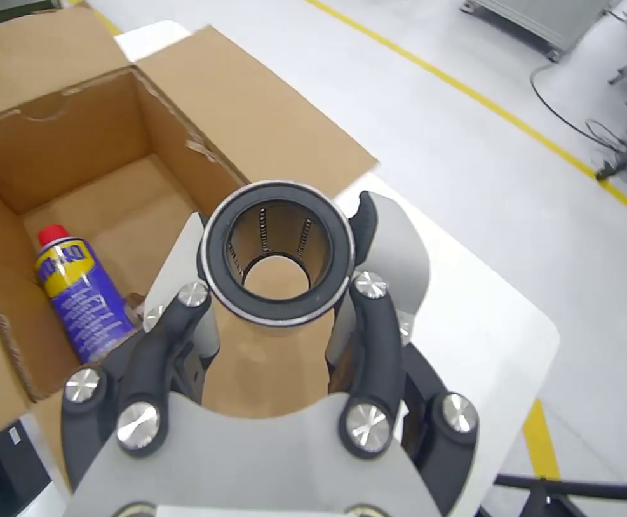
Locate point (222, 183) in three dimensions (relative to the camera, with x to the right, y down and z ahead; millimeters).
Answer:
(-103, -82, 321)

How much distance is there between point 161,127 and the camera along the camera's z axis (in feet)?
1.17

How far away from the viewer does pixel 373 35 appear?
2.08m

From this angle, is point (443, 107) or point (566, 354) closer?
point (566, 354)

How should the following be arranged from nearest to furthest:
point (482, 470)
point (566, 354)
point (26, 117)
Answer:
1. point (26, 117)
2. point (482, 470)
3. point (566, 354)

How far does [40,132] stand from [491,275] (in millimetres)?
657

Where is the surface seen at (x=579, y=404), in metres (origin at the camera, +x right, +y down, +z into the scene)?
(0.952, 0.523, 1.203)

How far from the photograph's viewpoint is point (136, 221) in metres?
0.40

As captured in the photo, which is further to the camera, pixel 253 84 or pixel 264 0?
pixel 264 0

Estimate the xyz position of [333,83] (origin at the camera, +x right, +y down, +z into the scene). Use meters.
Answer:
(0.117, -1.024, 1.704)

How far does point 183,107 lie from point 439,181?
1.47 meters

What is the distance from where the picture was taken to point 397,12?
7.841ft

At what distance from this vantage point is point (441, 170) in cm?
158.8

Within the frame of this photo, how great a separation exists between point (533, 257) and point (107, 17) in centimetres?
263.9

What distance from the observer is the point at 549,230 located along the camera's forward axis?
1.57 meters

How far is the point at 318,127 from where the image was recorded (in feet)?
1.05

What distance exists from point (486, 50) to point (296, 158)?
3.00 meters

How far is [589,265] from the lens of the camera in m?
1.53

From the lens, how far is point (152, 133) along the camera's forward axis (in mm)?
394

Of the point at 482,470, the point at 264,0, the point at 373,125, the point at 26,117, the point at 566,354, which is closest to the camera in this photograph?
the point at 26,117

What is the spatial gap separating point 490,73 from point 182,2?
7.509 ft

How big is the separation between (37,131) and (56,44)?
0.11 m

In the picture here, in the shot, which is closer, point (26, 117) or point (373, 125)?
point (26, 117)
